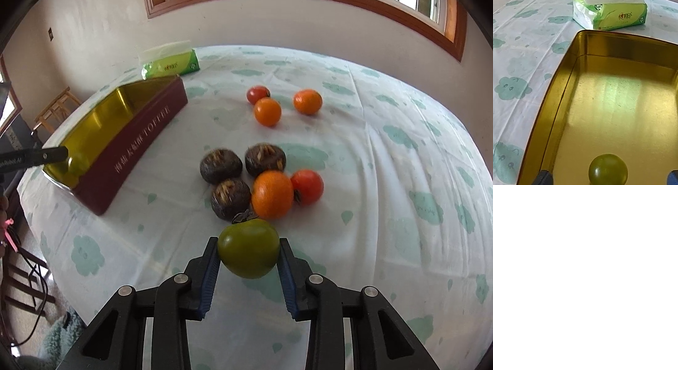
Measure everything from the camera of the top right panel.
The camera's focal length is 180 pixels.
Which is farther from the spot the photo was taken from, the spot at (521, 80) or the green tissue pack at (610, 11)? That would be the green tissue pack at (610, 11).
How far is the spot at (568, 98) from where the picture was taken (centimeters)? Maybe 23.2 cm.
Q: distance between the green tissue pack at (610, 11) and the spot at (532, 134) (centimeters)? 26.9 cm
